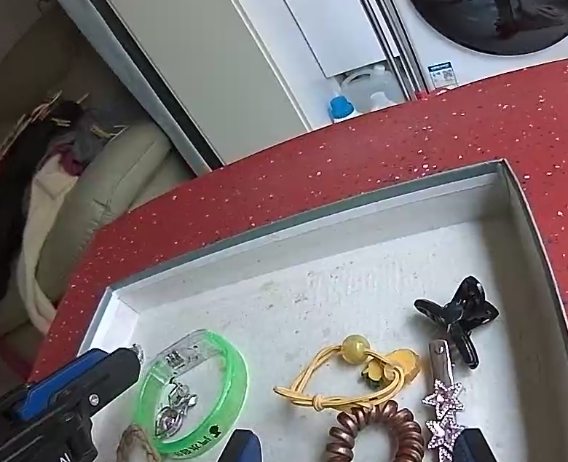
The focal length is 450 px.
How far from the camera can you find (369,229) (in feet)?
0.82

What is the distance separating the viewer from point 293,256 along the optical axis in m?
0.27

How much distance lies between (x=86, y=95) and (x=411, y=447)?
1424 millimetres

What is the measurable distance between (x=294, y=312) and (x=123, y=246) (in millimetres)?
283

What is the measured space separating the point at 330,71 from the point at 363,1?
379 mm

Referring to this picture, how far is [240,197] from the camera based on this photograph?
39.4cm

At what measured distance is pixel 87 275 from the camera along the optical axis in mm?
473

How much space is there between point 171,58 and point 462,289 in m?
0.97

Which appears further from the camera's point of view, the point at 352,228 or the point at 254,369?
the point at 352,228

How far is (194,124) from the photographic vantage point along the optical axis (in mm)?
1105

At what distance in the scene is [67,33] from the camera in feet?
4.26

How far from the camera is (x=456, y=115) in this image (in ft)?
1.06

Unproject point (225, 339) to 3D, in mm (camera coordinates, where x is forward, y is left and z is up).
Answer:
(237, 32, -58)

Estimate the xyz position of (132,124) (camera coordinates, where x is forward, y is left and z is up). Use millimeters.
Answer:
(1193, 425, 311)

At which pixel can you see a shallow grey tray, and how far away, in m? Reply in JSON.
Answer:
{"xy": [555, 297], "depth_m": 0.139}

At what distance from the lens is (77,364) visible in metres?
0.20

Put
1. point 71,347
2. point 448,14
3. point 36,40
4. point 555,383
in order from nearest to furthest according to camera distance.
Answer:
point 555,383 → point 71,347 → point 448,14 → point 36,40

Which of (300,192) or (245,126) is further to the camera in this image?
(245,126)
